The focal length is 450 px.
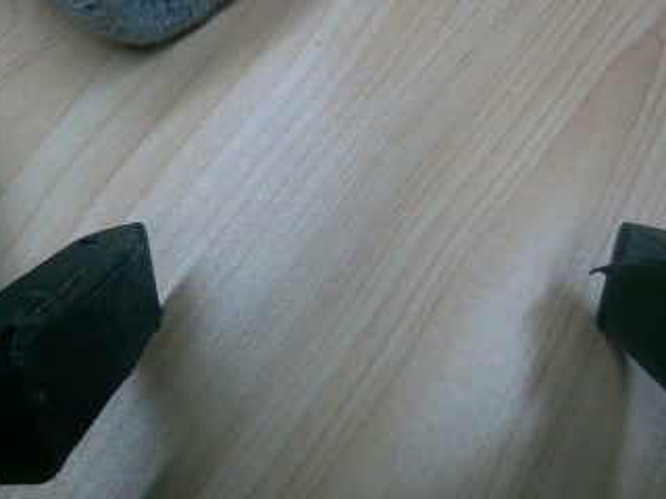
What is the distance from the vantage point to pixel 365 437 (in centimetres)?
8.7

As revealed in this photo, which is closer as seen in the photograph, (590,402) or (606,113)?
(590,402)

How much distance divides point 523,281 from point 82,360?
0.278ft

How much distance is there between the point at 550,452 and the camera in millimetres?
85

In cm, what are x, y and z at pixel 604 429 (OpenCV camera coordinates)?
(5.3, 3.5, 8.6)

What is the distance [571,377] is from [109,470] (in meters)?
0.092

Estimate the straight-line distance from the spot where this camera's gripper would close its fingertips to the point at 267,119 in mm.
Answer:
47

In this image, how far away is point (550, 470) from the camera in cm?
8.4

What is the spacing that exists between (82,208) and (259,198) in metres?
0.042

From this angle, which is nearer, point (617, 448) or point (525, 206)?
point (617, 448)

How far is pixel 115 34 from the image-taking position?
11.5cm

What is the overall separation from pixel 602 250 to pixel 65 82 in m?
0.142

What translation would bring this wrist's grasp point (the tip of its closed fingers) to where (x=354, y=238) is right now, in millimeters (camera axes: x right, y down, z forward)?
(-9, -5, -8)

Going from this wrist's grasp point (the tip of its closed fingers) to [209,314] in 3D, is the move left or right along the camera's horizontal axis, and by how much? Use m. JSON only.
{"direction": "left", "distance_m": 0.040}

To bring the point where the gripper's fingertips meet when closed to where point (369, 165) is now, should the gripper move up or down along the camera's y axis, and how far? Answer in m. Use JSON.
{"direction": "up", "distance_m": 0.023}

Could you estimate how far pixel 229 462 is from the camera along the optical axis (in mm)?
86

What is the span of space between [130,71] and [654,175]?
5.43 inches

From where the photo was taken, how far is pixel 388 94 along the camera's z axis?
118 mm

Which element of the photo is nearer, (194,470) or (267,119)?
(194,470)

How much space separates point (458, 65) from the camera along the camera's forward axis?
0.122m

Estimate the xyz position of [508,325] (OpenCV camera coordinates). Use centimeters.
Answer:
(3.7, 1.6, 9.5)

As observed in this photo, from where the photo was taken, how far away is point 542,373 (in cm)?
9.1

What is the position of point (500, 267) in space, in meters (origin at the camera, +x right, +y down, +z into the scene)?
(0.037, 0.004, 0.100)

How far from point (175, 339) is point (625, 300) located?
0.087 metres

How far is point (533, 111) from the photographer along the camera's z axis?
0.115 meters
